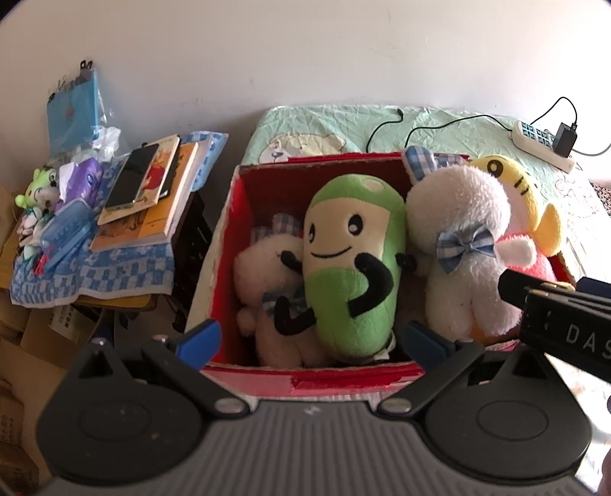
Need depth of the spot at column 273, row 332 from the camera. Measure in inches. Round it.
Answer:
Depth: 8 inches.
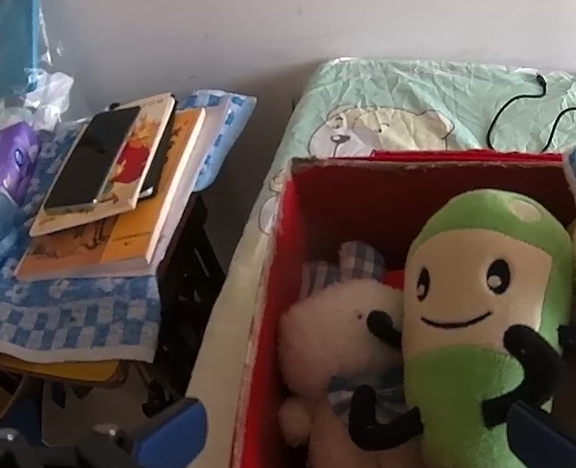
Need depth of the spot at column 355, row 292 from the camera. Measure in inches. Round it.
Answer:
Depth: 8 inches.
